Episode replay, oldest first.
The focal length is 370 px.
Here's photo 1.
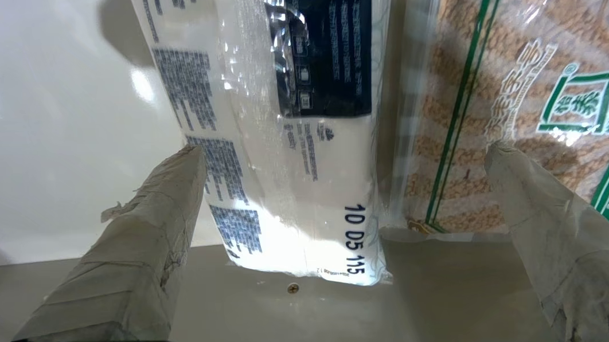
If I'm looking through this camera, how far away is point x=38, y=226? About 26.6 cm.
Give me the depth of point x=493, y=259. About 23.2 cm.
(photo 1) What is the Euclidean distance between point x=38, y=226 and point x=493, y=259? About 31.0 cm.
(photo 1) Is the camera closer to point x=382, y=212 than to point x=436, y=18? Nope.
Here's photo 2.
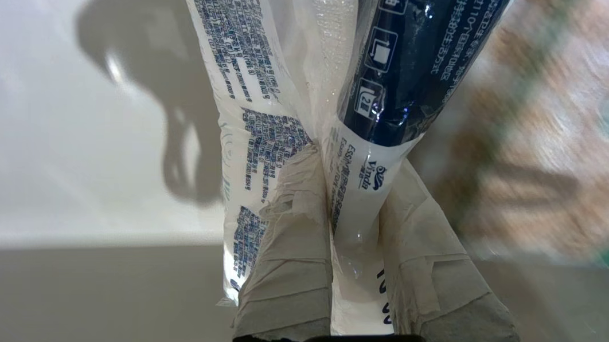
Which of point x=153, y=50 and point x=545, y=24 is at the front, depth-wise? Point x=545, y=24.
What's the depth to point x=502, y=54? About 13.1 cm.
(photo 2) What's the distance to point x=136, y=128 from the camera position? About 17.6 cm.
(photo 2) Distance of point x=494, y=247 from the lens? About 18.3 cm.
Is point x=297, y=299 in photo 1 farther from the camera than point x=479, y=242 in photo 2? Yep.
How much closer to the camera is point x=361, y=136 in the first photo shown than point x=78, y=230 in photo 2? 8.3 cm.
